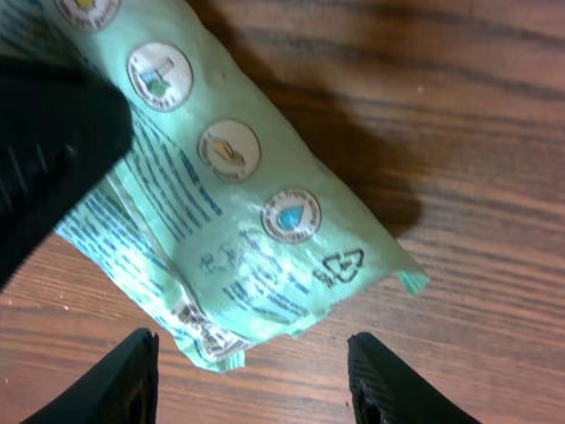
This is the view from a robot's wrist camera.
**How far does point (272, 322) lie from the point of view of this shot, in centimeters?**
Approx. 9.4 centimeters

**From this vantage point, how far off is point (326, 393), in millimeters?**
Approx. 162 millimeters

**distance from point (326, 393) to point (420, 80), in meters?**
Approx. 0.131 meters

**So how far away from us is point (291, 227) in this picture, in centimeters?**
Approx. 8.1 centimeters

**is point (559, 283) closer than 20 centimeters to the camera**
Yes

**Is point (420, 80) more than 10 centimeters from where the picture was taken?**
No

